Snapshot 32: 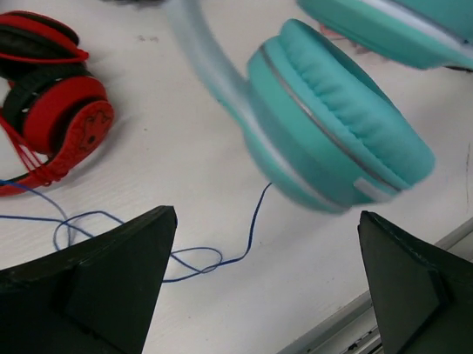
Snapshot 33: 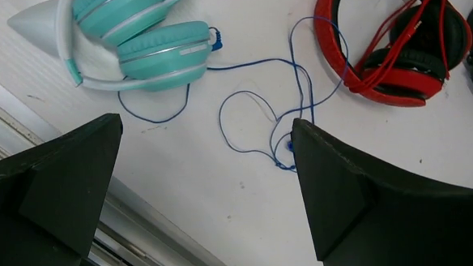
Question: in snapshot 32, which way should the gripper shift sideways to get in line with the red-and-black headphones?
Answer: left

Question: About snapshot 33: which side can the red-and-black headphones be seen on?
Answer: right

